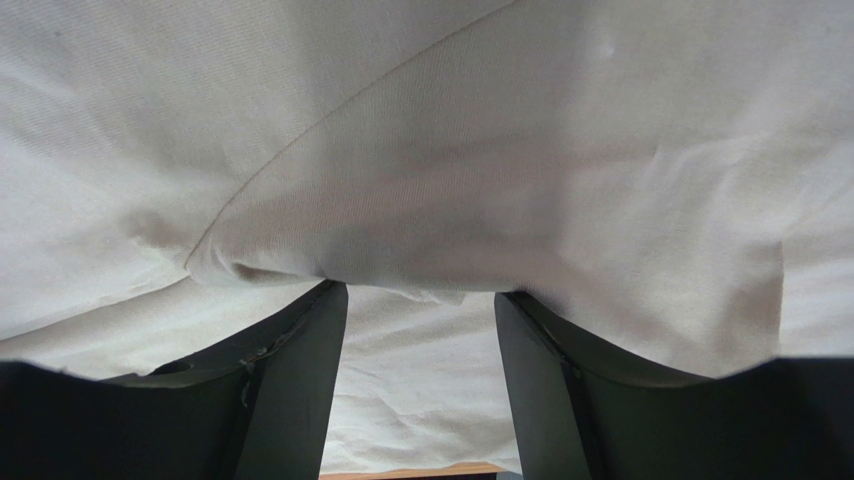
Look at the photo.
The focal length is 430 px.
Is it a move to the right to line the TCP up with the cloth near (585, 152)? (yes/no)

Yes.

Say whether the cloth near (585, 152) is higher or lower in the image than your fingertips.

Higher.

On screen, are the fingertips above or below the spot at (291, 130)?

Below.

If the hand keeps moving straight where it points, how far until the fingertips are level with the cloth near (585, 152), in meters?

0.012

